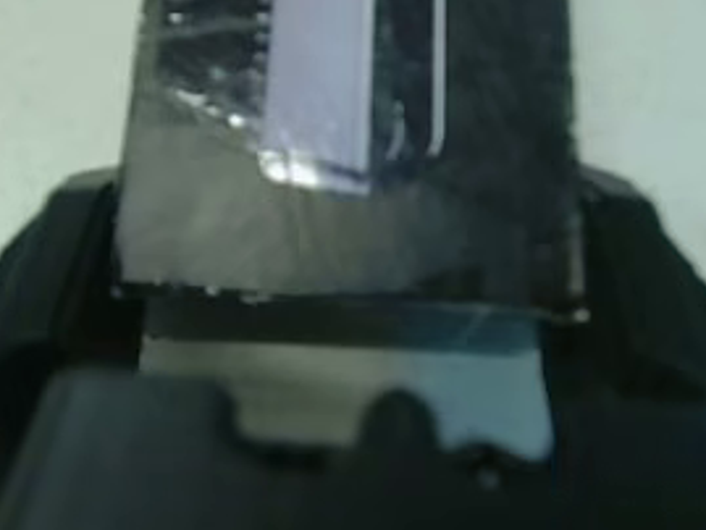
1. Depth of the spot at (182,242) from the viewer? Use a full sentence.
In this image, the depth of the spot at (182,242) is roughly 88 mm.
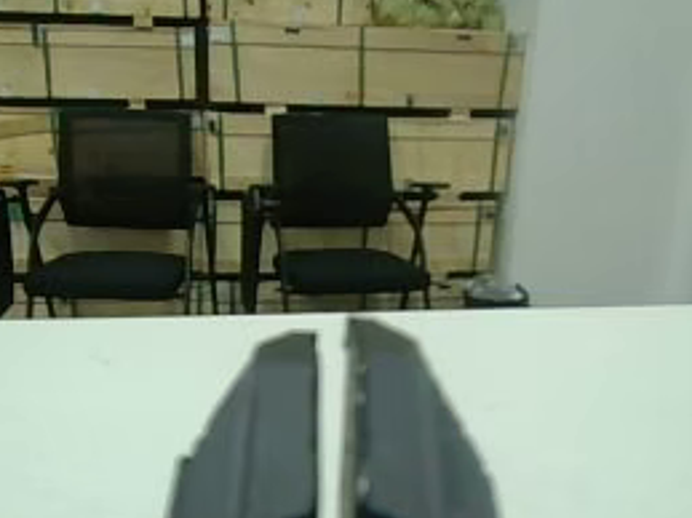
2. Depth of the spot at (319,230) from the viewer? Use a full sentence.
In this image, the depth of the spot at (319,230) is roughly 2581 mm.
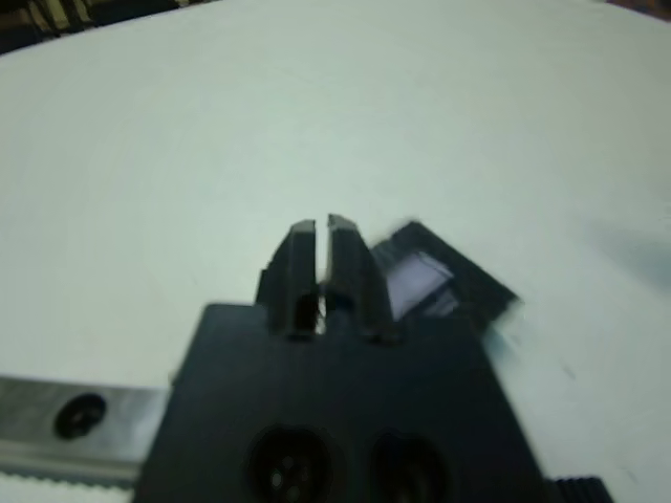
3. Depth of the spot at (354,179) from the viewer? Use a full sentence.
In this image, the depth of the spot at (354,179) is roughly 181 mm.
